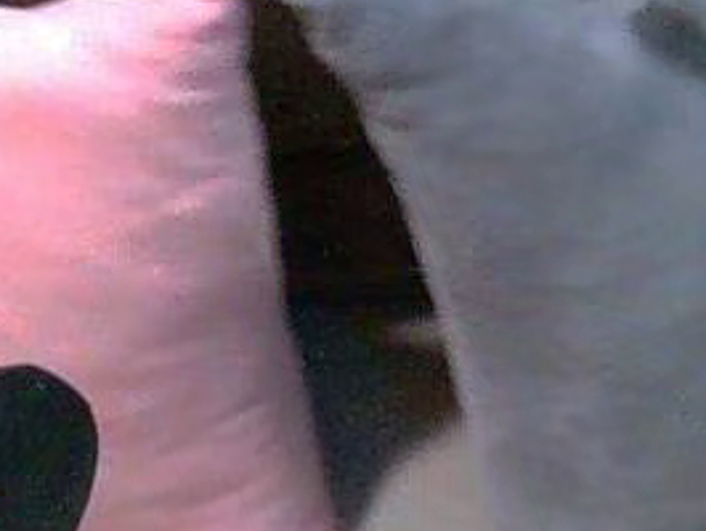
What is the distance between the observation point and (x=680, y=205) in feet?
1.374

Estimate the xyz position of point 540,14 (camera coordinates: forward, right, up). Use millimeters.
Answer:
(388, 66, 88)

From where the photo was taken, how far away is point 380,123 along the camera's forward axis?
1.442 feet

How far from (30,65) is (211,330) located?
148mm

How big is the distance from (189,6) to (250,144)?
0.072 m

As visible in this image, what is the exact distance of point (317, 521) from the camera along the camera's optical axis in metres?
0.636

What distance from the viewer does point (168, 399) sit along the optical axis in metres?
0.525

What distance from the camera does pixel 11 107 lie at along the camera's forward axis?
17.11 inches

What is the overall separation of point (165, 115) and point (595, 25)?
0.168m

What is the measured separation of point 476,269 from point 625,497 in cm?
14.9

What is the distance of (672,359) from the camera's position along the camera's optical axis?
458 millimetres

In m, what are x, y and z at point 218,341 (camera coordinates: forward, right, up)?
(0.511, -0.064, -0.036)

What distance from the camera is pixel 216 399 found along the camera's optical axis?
53.2 centimetres

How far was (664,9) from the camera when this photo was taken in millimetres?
386

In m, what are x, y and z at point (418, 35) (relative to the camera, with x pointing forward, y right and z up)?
(0.399, 0.023, 0.083)

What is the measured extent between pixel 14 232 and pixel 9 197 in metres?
0.017

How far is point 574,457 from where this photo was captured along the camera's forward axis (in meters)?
0.509
